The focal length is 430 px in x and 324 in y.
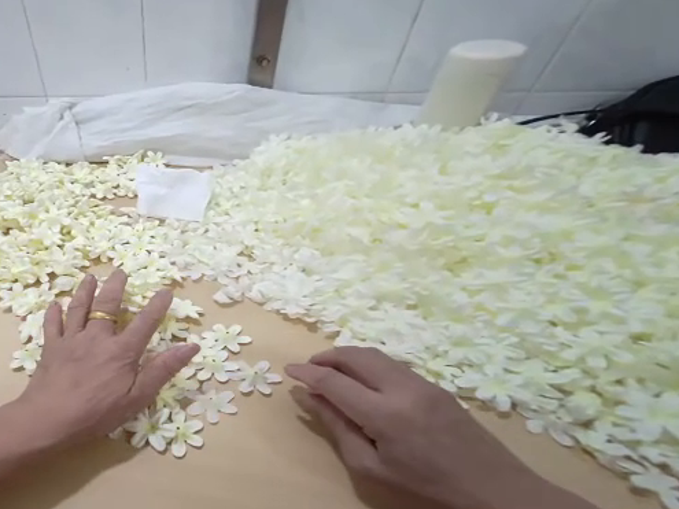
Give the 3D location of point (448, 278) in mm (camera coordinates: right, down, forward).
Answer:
(71, 24, 378)

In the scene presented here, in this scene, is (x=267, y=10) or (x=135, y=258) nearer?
(x=135, y=258)

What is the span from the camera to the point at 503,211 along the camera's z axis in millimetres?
395

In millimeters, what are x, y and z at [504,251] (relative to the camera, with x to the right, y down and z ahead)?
(102, -1, 378)

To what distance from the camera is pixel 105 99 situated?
51.4 cm

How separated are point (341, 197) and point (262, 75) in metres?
0.281

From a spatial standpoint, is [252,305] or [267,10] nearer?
[252,305]

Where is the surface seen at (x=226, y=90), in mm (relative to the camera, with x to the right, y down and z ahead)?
(-128, -267, 536)

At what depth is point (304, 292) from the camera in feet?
1.205

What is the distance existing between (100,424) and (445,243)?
0.972 ft

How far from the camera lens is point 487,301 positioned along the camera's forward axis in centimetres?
36.7

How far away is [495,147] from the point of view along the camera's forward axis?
49.7 centimetres

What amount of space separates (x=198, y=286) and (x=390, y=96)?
415 mm

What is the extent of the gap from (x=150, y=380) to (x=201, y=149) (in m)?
0.430

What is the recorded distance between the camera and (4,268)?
0.993 feet

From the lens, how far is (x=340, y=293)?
37.8 centimetres

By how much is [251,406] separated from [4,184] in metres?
0.412

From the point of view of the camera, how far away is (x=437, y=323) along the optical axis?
14.34 inches

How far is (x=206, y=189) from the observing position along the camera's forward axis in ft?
1.428

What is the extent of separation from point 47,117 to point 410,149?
43.1 centimetres
